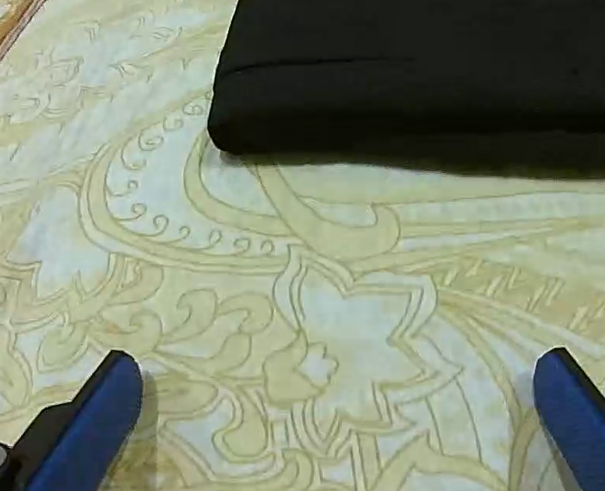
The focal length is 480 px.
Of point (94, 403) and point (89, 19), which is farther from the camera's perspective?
point (89, 19)

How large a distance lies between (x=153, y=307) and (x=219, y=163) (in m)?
0.060

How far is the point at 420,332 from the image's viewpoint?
0.125 meters

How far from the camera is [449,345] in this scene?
0.402 ft

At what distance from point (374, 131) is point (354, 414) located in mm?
93

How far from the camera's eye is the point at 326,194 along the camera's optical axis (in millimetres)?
157

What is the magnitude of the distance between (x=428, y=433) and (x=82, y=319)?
0.103m

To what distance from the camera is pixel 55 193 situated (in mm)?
166

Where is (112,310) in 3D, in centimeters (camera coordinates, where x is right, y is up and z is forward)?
(-5.7, -1.9, 13.4)

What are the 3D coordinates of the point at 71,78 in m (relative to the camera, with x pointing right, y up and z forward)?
(-0.122, 0.085, 0.219)

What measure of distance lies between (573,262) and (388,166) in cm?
7.1

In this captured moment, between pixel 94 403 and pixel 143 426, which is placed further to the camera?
pixel 143 426

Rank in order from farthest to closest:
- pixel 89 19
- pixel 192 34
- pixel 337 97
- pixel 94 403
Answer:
pixel 89 19
pixel 192 34
pixel 337 97
pixel 94 403

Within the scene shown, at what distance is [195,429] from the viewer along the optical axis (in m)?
0.113

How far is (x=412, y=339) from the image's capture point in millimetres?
125

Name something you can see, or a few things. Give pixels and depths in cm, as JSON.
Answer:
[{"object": "cream sheet", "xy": [341, 306], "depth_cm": 13.2}, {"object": "black pants", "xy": [505, 43], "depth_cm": 17.5}]

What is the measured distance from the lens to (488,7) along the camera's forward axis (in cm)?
19.4

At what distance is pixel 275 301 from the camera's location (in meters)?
0.134
